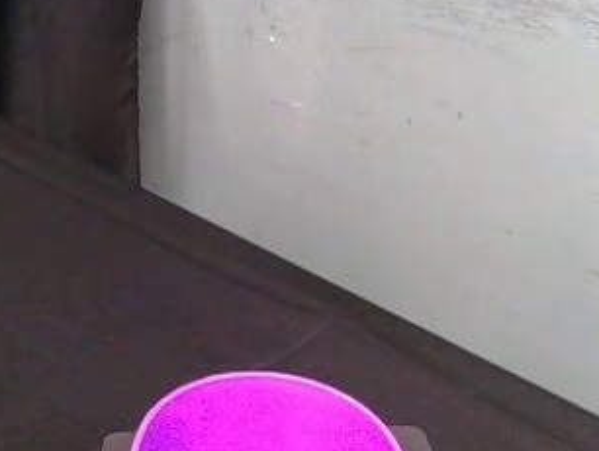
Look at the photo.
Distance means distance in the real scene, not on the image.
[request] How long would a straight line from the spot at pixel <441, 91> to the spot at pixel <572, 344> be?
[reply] 24.8 centimeters
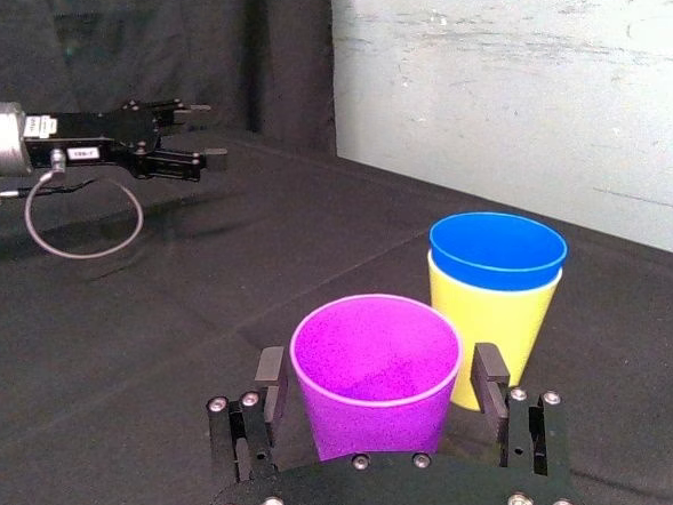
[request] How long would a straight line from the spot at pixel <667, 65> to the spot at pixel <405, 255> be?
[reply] 45.4 centimeters
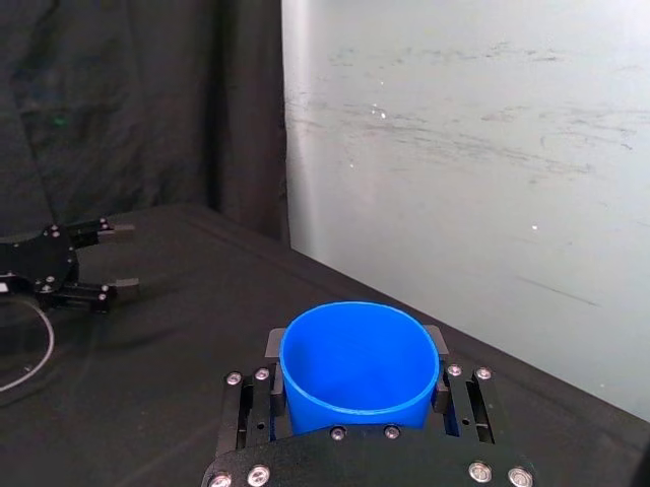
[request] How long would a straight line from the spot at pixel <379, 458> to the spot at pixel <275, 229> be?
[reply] 81.1 centimeters
